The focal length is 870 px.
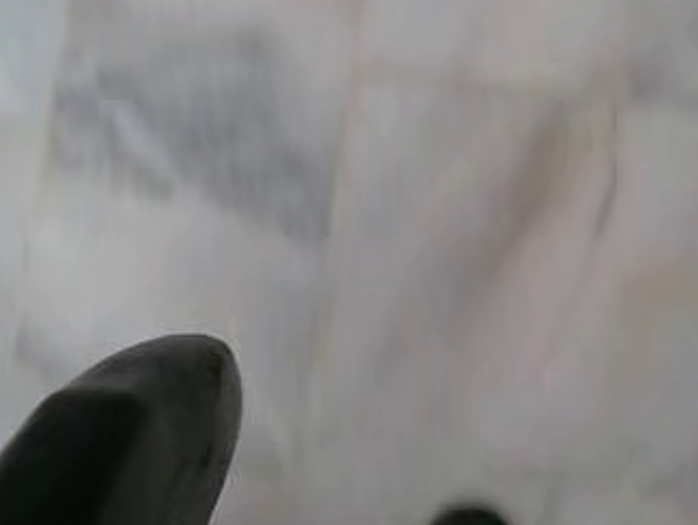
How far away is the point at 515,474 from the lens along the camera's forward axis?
0.625 metres

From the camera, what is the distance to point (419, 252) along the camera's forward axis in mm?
663

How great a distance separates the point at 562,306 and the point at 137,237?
0.338 m

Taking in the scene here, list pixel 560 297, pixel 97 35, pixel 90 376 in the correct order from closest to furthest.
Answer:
pixel 90 376
pixel 560 297
pixel 97 35

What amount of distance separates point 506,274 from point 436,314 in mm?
61

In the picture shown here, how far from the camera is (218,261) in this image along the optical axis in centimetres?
69.4

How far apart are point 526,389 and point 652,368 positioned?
9.2cm

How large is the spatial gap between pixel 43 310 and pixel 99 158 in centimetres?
13.1

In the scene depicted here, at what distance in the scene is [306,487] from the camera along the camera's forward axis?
2.148 feet

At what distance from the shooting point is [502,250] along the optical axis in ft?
2.136

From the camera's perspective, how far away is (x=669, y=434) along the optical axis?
0.606 metres

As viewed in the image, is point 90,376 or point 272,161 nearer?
point 90,376

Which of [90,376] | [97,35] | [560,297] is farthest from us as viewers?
[97,35]

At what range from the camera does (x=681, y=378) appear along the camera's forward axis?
609 millimetres

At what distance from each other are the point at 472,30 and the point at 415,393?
0.283 m

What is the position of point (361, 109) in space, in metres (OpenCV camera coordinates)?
(0.011, -0.118, 0.690)

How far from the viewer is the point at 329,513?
65.0 cm

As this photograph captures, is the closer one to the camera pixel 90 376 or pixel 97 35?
pixel 90 376

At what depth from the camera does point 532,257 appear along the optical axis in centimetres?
64.6

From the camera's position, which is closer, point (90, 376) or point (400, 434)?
point (90, 376)

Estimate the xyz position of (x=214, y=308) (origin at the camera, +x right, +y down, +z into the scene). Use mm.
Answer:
(-104, 36, 688)

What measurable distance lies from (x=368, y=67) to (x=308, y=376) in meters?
0.245

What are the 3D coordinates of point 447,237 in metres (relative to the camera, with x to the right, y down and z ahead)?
(0.075, -0.019, 0.661)
